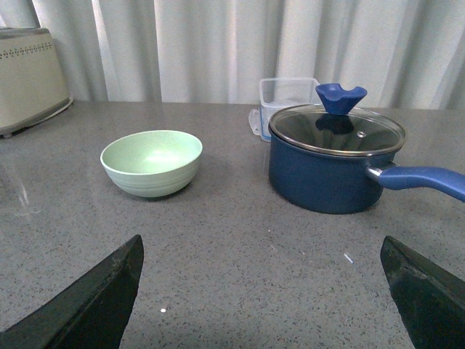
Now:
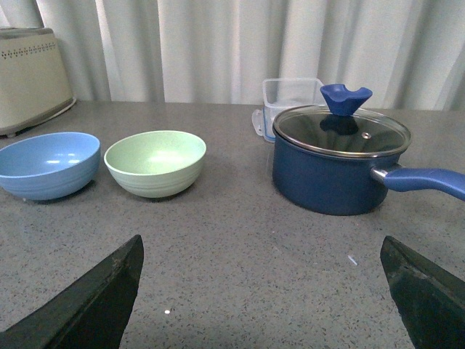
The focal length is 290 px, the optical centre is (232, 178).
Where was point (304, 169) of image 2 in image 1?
[299, 167]
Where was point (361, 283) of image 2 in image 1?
[356, 280]
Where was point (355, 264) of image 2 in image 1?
[351, 262]
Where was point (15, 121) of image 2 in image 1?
[11, 121]
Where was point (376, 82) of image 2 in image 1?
[372, 81]
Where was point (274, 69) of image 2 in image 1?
[270, 69]
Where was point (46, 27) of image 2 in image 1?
[42, 27]
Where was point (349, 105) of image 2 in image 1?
[344, 104]
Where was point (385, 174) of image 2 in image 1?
[380, 172]
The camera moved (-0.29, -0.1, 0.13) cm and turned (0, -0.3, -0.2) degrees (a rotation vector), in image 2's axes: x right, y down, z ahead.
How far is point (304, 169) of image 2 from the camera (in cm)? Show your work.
Same point in image 1: (299, 167)
Lens distortion: small
Without the rotation = (299, 167) rotated by (0, 0.3, 0.2) degrees = (301, 167)
Shift in x = 301 - 304 = -3 px, too small to triangulate
Depth by eye ≈ 34.2 cm
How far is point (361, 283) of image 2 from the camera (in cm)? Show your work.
Same point in image 1: (356, 280)
Lens distortion: small
Without the rotation = (356, 280) rotated by (0, 0.3, 0.2) degrees = (357, 281)
Shift in x = 357 - 361 = -4 px, too small to triangulate
Depth by eye ≈ 27.2 cm
